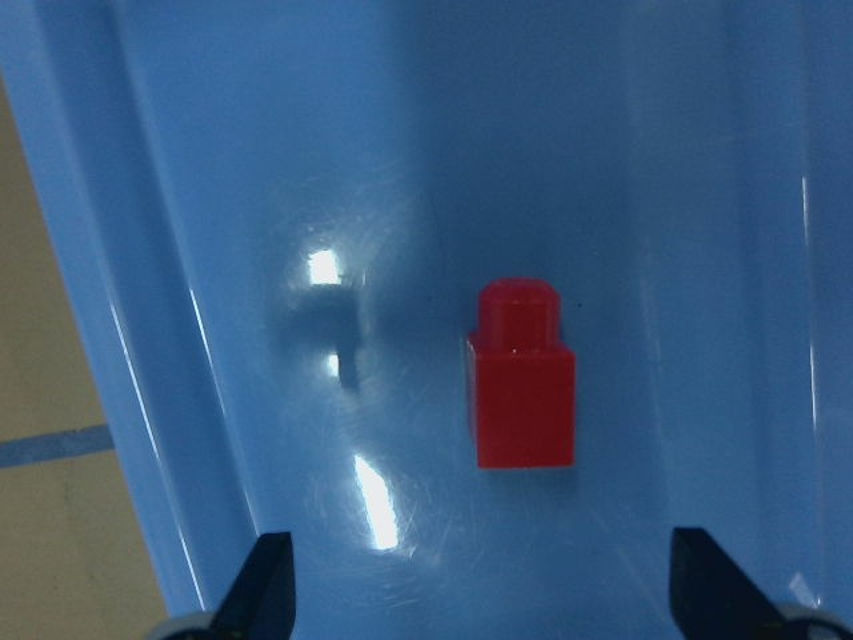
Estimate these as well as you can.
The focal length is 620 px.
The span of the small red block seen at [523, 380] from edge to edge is 3.2 centimeters.
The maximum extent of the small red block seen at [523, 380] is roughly 6.1 centimeters.
